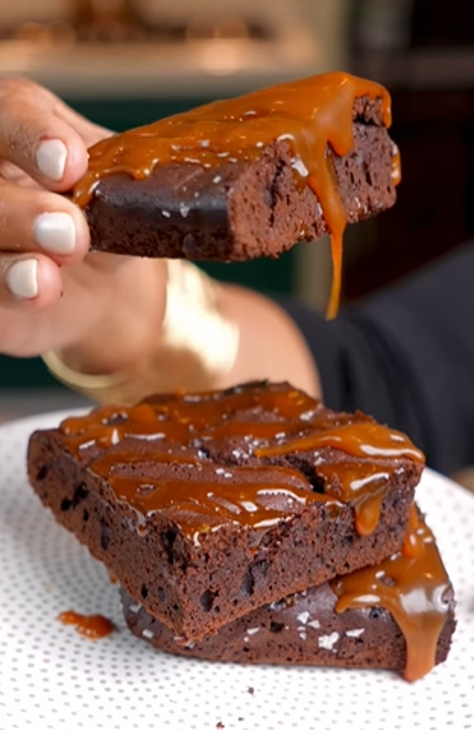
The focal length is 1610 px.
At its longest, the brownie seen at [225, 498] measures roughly 7.8 centimeters.
